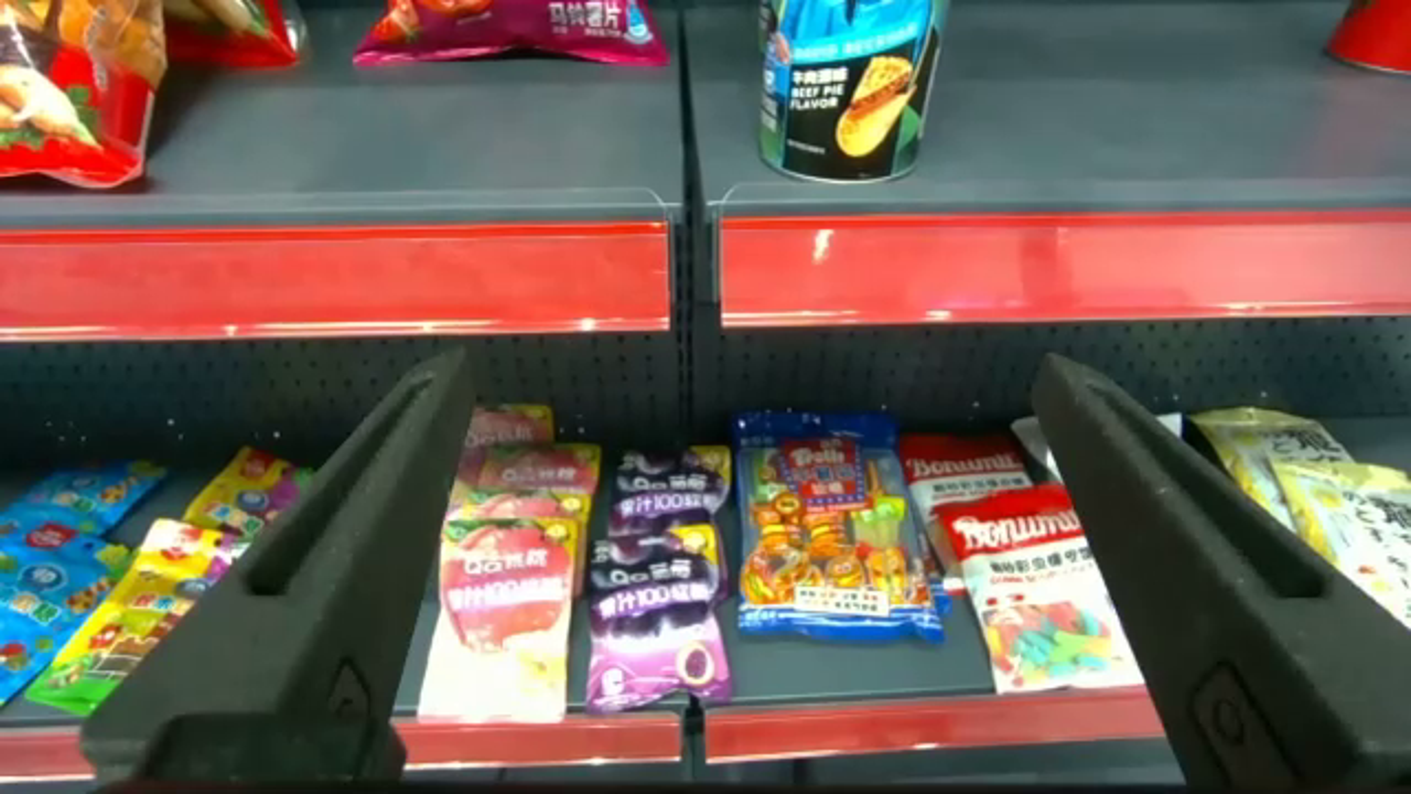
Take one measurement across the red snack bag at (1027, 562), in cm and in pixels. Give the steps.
Physical span ≈ 16.3 cm
Edge pixels: (1003, 492), (1069, 684)
Span in pixels = √((1069 - 1003)² + (684 - 492)²) = 203 px
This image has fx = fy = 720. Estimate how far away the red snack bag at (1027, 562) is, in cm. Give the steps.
Distance = focal length × physical span / span in pixels = 720 × 16.3 / 203 = 57.8 cm
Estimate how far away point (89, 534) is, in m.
0.663
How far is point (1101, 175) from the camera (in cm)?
27.2
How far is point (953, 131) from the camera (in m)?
0.305
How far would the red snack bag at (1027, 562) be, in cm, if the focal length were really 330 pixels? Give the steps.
Distance = focal length × physical span / span in pixels = 330 × 16.3 / 203 = 26.5 cm
